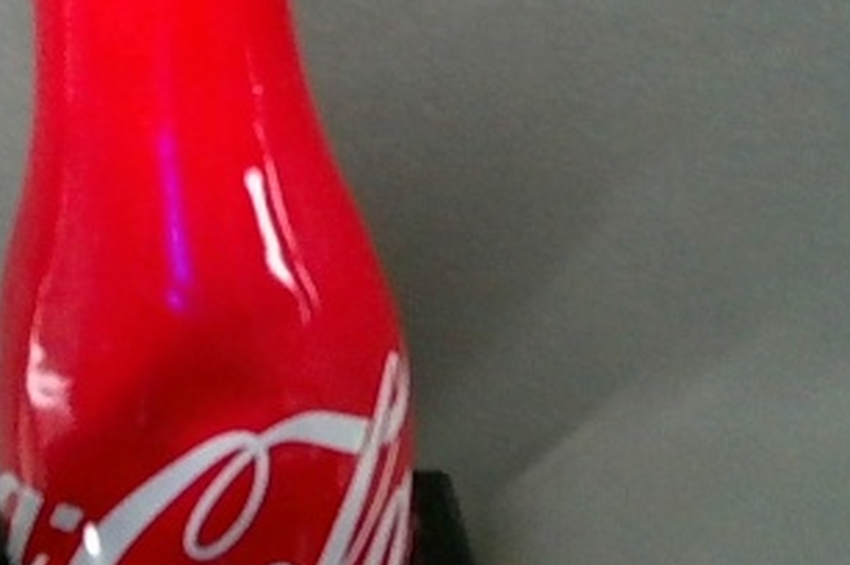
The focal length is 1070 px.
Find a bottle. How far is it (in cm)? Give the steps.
Pixel: (200, 419)
Edges: (9, 254), (375, 254)
Size in the image = 375 - 9 = 366 px
Physical size ≈ 4.0 cm
Distance = focal length * physical size / size in the image = 1070 * 4.0 / 366 = 11.7 cm
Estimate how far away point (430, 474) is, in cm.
14.4
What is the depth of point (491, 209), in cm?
15.1
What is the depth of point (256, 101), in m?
0.11
